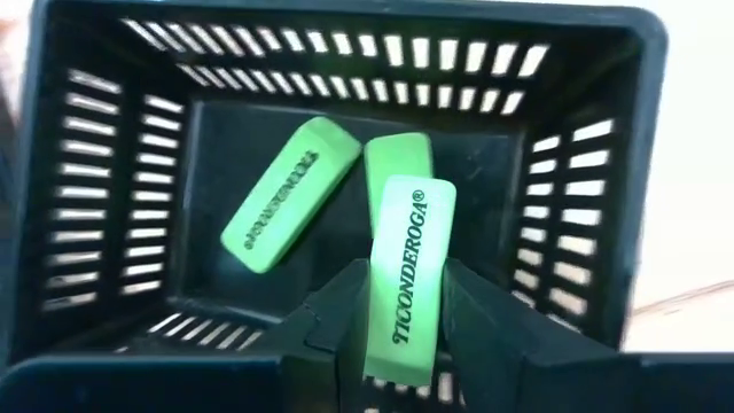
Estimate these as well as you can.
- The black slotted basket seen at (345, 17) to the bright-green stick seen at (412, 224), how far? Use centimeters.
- around 5.6 centimeters
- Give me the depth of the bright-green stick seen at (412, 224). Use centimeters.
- around 10.7 centimeters
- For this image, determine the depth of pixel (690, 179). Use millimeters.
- around 120 millimeters
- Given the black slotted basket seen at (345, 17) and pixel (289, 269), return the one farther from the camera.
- pixel (289, 269)
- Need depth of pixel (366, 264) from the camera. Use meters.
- around 0.103 meters
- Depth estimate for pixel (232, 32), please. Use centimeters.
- around 10.2 centimeters
